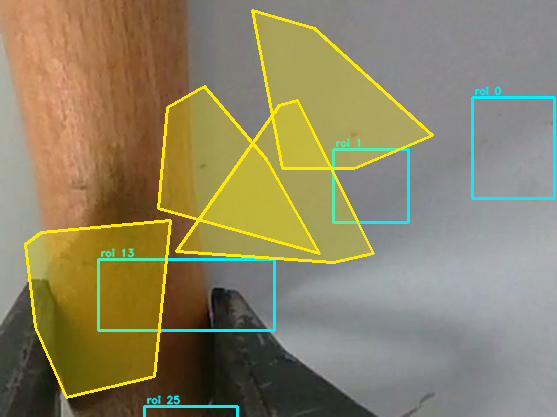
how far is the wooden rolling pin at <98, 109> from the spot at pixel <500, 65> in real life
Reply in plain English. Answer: approx 8.1 cm
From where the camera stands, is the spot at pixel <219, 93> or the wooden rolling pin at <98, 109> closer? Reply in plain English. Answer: Looks like the wooden rolling pin at <98, 109>.
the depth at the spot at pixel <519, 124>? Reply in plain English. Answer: Depth: 15.5 cm.
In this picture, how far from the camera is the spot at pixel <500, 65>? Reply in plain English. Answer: Maybe 14.8 cm.
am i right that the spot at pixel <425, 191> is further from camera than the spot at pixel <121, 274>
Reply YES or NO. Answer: YES
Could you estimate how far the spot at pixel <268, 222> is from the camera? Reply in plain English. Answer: It's roughly 15.2 cm from the lens.
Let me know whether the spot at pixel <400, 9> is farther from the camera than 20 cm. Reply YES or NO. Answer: NO
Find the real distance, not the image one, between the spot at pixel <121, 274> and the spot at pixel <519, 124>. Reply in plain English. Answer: Estimated: 8.5 cm.
